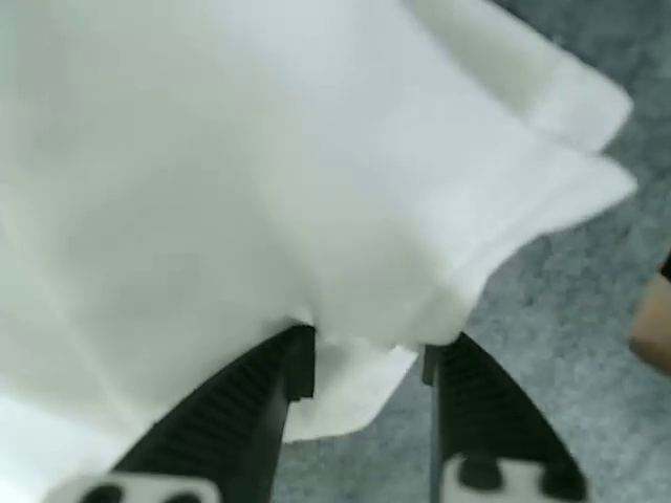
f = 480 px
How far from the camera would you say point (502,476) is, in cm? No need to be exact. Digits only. 8
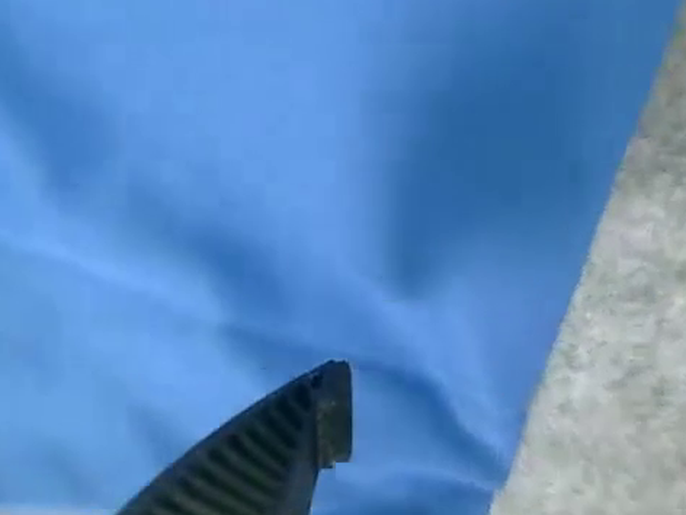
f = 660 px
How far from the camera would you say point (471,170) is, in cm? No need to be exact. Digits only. 14
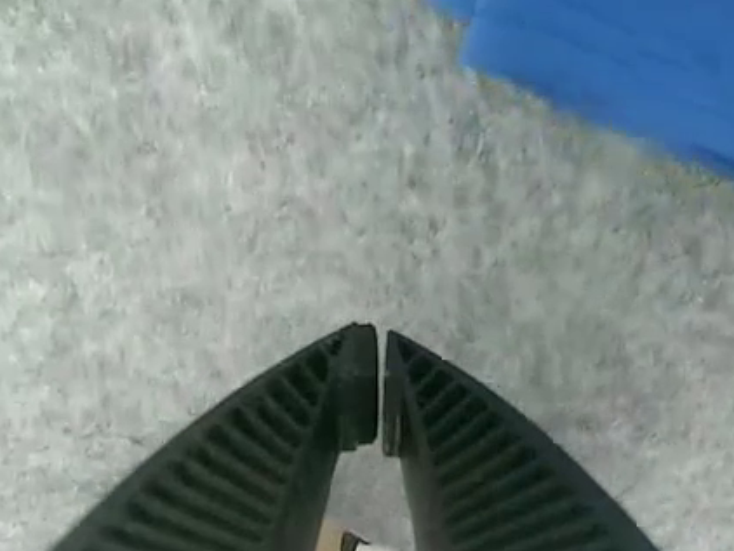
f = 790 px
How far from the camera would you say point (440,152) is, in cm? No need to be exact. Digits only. 20
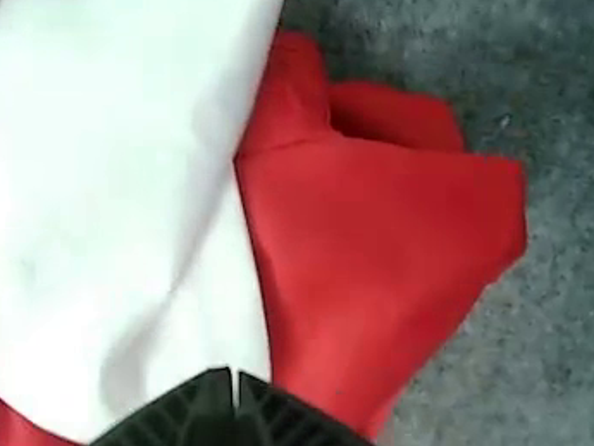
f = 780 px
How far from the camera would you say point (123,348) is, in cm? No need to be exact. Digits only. 16
